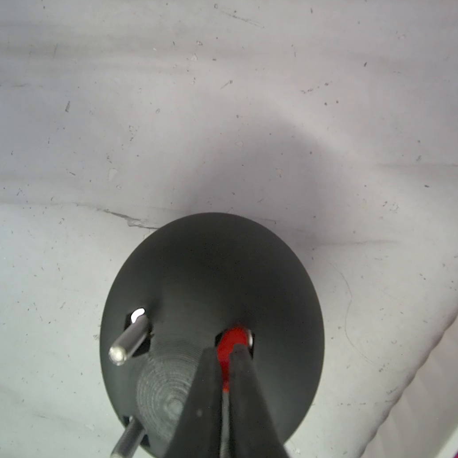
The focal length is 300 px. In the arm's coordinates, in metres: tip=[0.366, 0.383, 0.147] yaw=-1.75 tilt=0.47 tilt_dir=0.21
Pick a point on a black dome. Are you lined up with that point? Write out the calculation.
Black dome: pixel (215, 265)
Where the gripper would land: (233, 332)
Error right in the image ≈ -0.010 m
Error up in the image ≈ 0.021 m
Image right, in the arm's axes = (cos(yaw), sin(yaw)) = (cos(-1.75), sin(-1.75)) = (-0.178, -0.984)
Image up, in the arm's axes = (-sin(yaw), cos(yaw)) = (0.984, -0.178)
Move = error right * image right + error up * image up = -0.010 * (-0.178, -0.984) + 0.021 * (0.984, -0.178) = (0.022, 0.006) m
Goal = tip + move = (0.366, 0.383) + (0.022, 0.006) = (0.388, 0.389) m
Distance to move = sqrt(0.022^2 + 0.006^2) = 0.023 m
Lined up (within 0.02 m)? 0.023 >= 0.02, so no
